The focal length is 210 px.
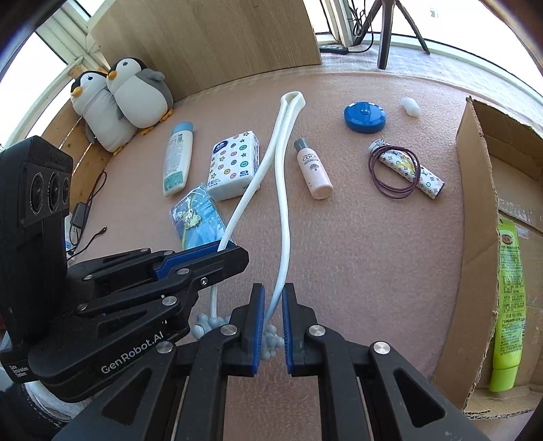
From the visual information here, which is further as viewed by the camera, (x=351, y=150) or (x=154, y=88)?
(x=154, y=88)

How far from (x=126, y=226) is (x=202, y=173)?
17.1 centimetres

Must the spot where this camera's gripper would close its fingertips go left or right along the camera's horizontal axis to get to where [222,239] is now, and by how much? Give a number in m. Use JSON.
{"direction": "left", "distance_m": 0.036}

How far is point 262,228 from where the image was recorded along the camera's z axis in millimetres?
199

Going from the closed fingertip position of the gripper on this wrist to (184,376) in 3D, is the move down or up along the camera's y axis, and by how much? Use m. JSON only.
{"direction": "down", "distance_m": 0.017}

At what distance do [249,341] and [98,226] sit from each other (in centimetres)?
47.2

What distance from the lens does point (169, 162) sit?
26.4 cm

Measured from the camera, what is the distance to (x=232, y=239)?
0.667 feet

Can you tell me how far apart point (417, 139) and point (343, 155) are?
0.09m

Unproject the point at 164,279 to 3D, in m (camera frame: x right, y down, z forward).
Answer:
(-0.056, 0.023, 0.096)

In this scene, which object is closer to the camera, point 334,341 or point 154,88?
point 334,341

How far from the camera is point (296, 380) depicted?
13.7 cm

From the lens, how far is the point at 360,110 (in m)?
0.20

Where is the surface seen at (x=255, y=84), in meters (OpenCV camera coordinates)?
(-0.032, -0.288, 0.322)

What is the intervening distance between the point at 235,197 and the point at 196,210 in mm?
50

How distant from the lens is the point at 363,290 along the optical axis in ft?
0.48

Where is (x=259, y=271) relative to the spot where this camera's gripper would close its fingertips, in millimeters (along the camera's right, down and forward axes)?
(-12, -5, 55)

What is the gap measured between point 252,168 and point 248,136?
5.0cm

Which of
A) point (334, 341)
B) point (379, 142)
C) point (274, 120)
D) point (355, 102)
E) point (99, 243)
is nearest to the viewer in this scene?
point (334, 341)

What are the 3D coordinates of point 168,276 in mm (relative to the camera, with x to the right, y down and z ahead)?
(-55, 22, 100)

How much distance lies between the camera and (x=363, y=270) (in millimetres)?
153

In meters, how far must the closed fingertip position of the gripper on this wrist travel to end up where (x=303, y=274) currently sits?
0.05

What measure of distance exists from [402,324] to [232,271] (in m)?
0.13

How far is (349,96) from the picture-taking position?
0.748 ft

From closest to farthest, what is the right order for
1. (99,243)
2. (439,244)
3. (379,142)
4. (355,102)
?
(439,244) < (379,142) < (355,102) < (99,243)

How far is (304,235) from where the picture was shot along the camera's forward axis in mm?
182
